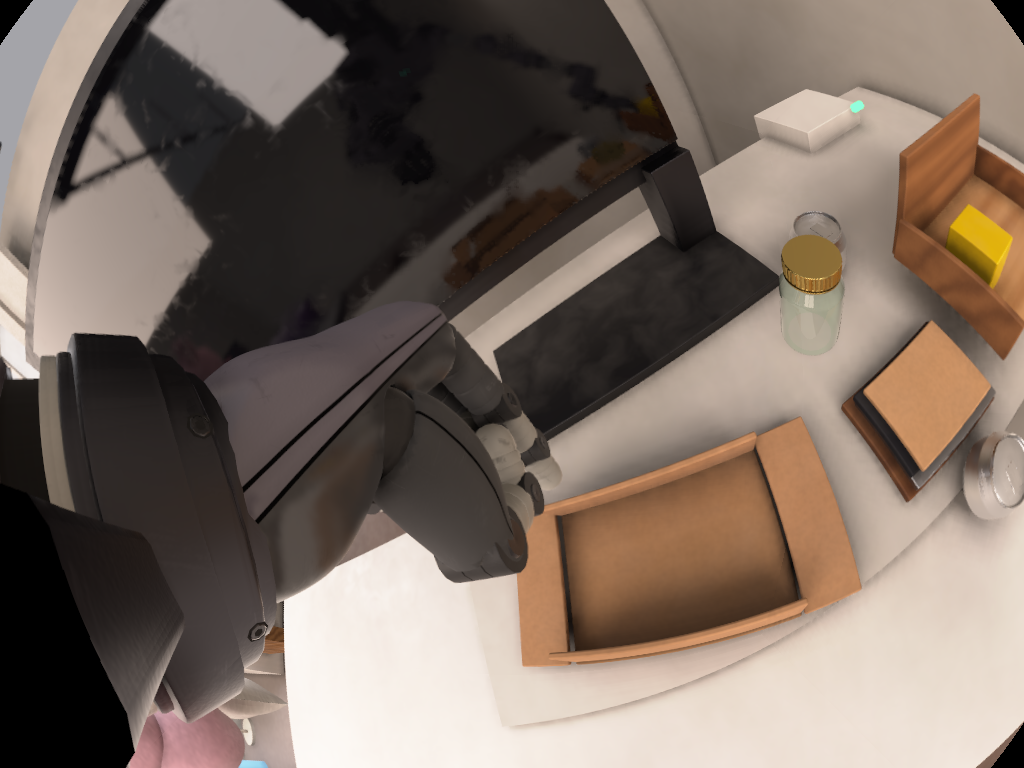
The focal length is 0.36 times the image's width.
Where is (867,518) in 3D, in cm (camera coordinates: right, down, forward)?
(28.8, 10.9, 18.6)

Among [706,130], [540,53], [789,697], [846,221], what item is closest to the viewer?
[789,697]

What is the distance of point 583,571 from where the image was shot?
31.3 centimetres

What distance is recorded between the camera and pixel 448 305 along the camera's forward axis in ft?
1.425

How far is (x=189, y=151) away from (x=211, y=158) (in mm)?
30

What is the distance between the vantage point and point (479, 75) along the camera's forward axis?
255 millimetres

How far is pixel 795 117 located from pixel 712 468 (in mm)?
611

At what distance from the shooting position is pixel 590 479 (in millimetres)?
368

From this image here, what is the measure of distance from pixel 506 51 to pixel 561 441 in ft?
1.350

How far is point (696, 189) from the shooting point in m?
0.362

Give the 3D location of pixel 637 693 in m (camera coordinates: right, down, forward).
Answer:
(0.107, 0.264, 0.225)

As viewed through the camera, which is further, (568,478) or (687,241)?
(687,241)

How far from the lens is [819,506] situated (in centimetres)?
20.7

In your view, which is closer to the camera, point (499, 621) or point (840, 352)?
point (840, 352)

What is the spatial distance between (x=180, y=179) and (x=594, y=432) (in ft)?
1.737

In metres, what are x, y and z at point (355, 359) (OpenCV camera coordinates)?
(-0.032, -0.005, 0.070)

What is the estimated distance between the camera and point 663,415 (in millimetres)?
355

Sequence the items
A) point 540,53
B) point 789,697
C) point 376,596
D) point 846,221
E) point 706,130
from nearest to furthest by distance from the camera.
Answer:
1. point 789,697
2. point 540,53
3. point 846,221
4. point 376,596
5. point 706,130

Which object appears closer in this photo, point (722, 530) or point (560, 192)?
point (722, 530)

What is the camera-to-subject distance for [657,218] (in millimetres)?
429

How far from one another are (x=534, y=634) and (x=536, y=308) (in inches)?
17.50

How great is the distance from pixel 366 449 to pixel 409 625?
47.2 centimetres

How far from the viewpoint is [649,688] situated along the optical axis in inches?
8.75
